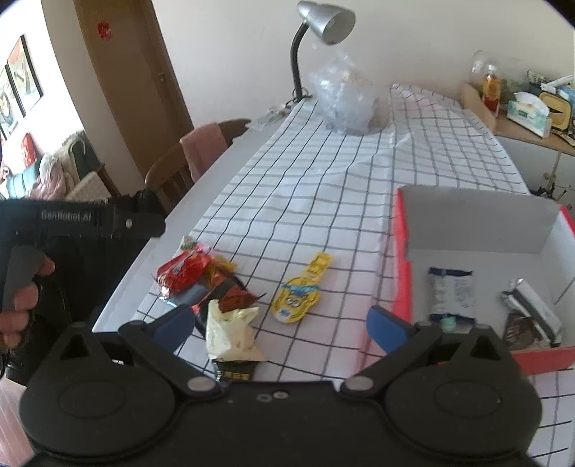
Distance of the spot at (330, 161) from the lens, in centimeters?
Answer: 59.4 centimeters.
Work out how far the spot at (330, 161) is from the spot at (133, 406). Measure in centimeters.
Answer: 61.3 centimeters.
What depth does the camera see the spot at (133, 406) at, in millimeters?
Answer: 43 millimeters.
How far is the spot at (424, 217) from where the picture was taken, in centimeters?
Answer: 33.1 centimeters.
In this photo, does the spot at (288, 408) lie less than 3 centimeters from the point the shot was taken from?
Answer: No.
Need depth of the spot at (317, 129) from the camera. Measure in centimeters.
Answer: 75.1 centimeters.
